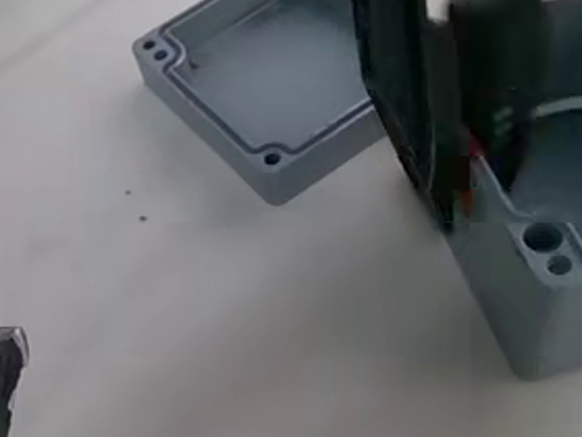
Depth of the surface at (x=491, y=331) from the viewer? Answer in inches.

Its depth is about 7.8 inches.

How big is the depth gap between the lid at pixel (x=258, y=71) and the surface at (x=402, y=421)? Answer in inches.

Roughly 3.0 inches farther from the camera.

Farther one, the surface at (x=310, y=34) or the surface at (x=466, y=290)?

The more distant is the surface at (x=310, y=34).

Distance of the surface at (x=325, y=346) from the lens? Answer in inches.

About 7.9 inches from the camera.

